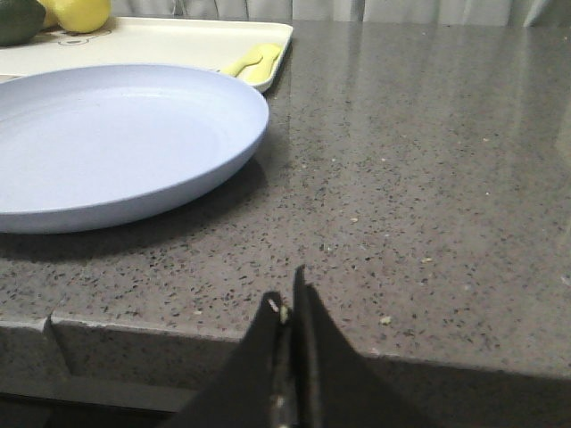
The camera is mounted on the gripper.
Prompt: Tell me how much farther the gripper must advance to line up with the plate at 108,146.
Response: Close to 21.1 cm.

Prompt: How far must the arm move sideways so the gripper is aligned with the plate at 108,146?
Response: About 12.9 cm left, I think.

